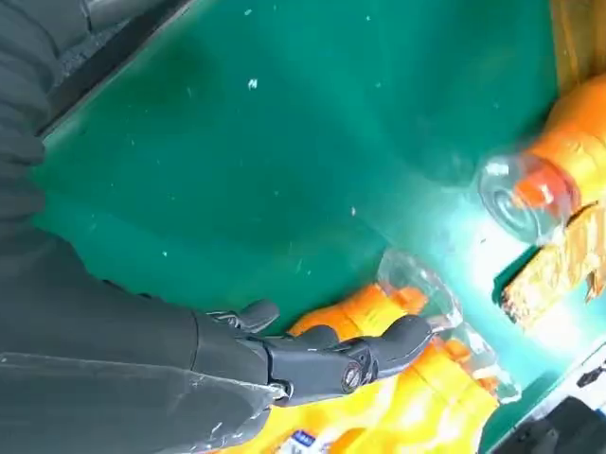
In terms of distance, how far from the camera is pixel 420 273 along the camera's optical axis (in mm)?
248

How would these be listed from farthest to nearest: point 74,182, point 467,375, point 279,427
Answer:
point 467,375 → point 279,427 → point 74,182

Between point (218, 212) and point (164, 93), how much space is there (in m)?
0.06

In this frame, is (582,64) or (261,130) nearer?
(261,130)

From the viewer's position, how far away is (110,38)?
0.470 feet

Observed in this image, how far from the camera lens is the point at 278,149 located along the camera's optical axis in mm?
197

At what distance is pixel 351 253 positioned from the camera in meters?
0.26

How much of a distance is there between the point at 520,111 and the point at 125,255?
0.832ft

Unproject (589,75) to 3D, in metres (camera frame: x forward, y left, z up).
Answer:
(0.275, -0.202, 0.107)

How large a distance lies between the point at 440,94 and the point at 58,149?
0.19 meters

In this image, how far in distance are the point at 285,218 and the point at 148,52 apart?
0.10m

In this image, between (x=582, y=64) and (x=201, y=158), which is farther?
(x=582, y=64)

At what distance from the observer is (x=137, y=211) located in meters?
0.18

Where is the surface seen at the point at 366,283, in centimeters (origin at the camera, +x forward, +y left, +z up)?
(28.6, -4.5, -4.0)

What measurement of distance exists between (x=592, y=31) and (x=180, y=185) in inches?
10.79

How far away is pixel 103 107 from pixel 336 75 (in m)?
0.10

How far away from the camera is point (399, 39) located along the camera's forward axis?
19.4 centimetres

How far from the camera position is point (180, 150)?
0.575 feet

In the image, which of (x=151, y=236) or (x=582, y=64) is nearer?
(x=151, y=236)

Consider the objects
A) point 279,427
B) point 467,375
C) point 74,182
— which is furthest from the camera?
point 467,375

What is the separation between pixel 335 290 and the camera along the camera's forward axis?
0.903ft

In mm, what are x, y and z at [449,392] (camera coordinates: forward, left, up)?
(319, -117, -132)

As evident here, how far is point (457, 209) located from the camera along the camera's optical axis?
0.29 metres
